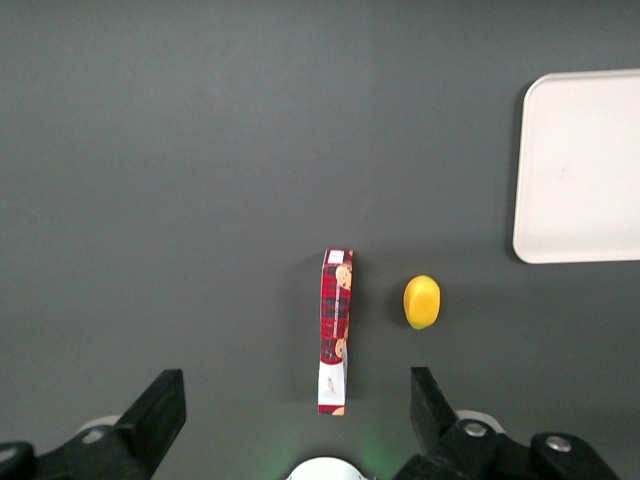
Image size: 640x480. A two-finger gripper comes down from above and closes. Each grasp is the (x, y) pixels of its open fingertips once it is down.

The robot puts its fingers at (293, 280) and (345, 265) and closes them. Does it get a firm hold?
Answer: No

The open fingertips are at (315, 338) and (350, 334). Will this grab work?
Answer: Yes

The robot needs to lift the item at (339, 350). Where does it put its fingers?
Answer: [[314, 334], [350, 336]]

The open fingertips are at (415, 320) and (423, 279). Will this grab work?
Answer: No

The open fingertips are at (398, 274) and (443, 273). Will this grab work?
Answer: No

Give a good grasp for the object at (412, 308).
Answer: [[397, 299], [441, 300]]

